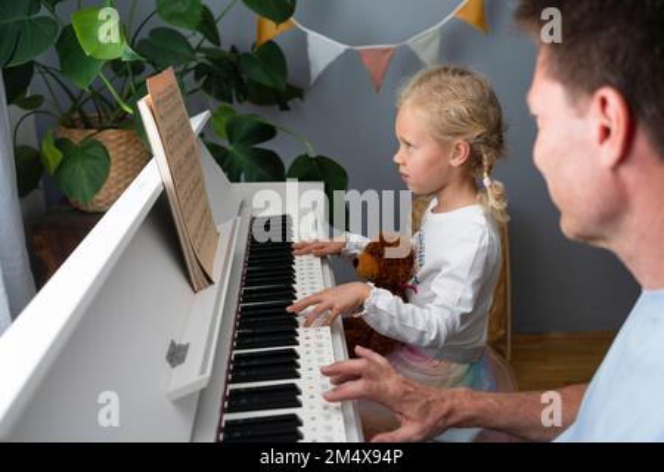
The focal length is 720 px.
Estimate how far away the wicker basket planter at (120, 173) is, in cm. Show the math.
Edge pixels: (57, 136), (139, 136)
Actual size ~ 24.5 cm
Apparent size = 139 - 57 = 82 px
Depth = focal length * actual size / apparent size = 720 * 24.5 / 82 = 215.1 cm
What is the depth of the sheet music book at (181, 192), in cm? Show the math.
Edge pixels: (151, 75), (213, 283)
Actual size ~ 37.2 cm
Apparent size = sqrt((213 - 151)**2 + (283 - 75)**2) = 217 px
Depth = focal length * actual size / apparent size = 720 * 37.2 / 217 = 123.4 cm
